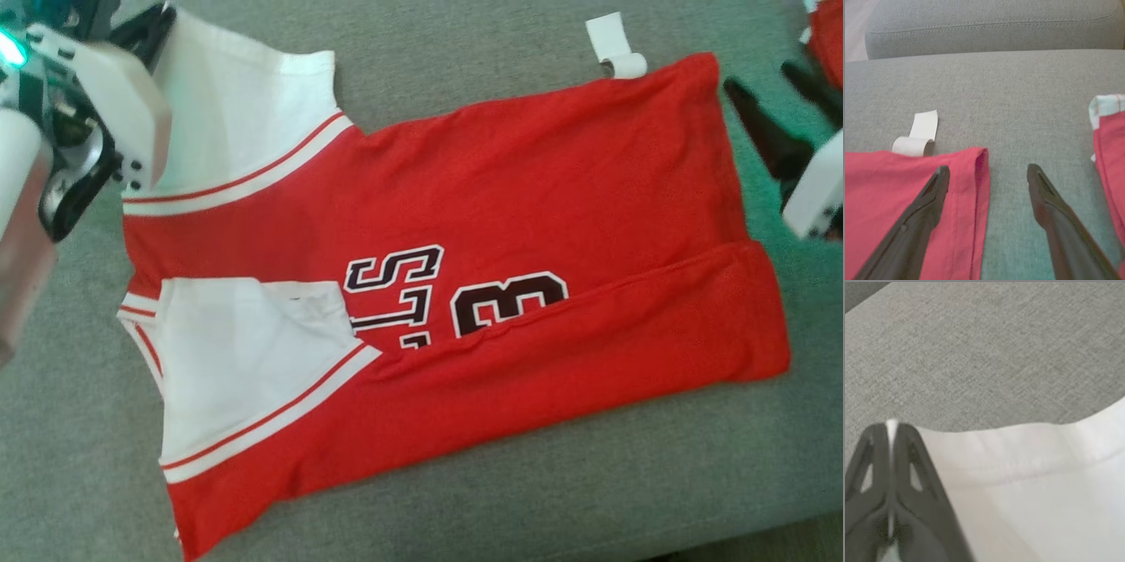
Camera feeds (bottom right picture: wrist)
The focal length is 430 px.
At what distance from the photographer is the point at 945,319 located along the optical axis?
0.688 ft

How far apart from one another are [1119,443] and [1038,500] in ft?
0.13

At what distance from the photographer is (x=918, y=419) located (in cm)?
17.8

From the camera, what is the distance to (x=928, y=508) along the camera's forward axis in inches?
3.11

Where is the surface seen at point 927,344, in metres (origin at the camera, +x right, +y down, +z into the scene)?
(-0.027, -0.037, 0.201)

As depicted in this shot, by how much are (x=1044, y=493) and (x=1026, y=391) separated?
4.7 cm

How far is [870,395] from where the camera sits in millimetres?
186

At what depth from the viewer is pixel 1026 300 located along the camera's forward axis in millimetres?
211

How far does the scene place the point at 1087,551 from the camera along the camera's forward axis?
147mm

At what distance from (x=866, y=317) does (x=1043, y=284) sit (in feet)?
0.30

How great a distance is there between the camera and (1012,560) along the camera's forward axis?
141 mm

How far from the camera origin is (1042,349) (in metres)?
0.20

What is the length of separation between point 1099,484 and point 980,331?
8.8 cm

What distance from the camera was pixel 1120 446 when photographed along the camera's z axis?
16.7cm

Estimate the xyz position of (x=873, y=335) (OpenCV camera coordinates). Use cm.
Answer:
(-5.7, -4.5, 21.1)

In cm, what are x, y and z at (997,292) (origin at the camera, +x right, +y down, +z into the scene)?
(0.6, -6.6, 21.7)
